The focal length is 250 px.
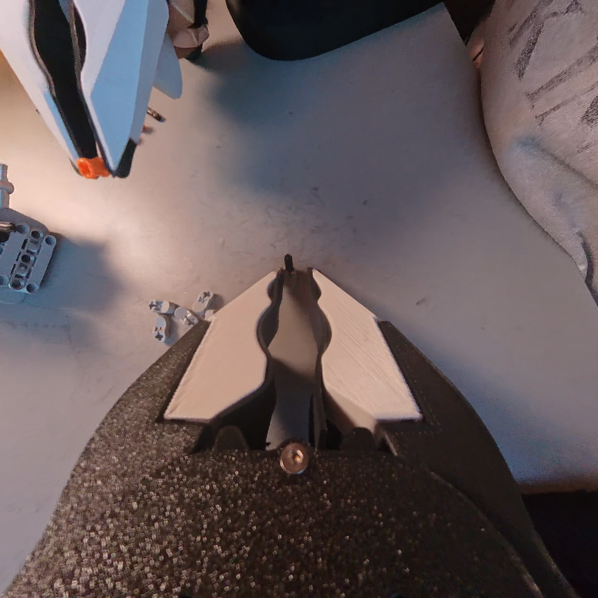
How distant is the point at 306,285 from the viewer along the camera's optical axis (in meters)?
0.154

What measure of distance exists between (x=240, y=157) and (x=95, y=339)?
0.154 meters

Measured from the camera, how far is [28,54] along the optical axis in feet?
0.281

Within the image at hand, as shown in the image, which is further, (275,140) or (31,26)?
(275,140)

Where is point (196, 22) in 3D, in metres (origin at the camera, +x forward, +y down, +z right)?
(0.112, -0.124, -0.046)

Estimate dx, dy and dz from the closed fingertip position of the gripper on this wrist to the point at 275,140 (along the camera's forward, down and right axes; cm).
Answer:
(2.6, -9.9, -1.7)

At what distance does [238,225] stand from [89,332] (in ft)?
0.379

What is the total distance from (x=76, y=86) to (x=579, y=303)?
0.854 feet

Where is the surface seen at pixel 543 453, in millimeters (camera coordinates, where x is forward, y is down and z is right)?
(125, 77, 122)

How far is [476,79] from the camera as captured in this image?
176mm

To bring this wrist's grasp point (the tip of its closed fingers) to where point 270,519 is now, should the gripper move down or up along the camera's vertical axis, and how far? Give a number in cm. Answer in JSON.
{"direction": "down", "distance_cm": 5.3}

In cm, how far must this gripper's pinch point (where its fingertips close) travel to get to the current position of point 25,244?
16.8

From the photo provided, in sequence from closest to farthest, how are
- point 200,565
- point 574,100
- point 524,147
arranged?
1. point 200,565
2. point 574,100
3. point 524,147

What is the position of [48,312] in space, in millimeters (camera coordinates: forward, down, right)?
(163, 9, -163)

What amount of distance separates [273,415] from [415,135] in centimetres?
20.2

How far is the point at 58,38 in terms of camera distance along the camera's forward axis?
0.093 metres

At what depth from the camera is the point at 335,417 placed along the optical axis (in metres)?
0.072

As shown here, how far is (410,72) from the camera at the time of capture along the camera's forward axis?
0.598ft

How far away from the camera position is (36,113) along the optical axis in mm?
201

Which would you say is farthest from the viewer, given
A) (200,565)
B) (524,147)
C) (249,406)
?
(524,147)

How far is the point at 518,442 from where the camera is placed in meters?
0.127

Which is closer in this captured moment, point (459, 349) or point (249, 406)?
point (249, 406)

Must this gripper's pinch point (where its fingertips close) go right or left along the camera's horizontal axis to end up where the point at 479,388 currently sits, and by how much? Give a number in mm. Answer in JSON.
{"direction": "right", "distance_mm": 97}

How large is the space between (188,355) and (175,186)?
0.146 meters

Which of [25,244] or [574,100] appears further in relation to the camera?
[25,244]

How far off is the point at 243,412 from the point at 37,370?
17.2 centimetres

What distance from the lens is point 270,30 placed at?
18.2 centimetres
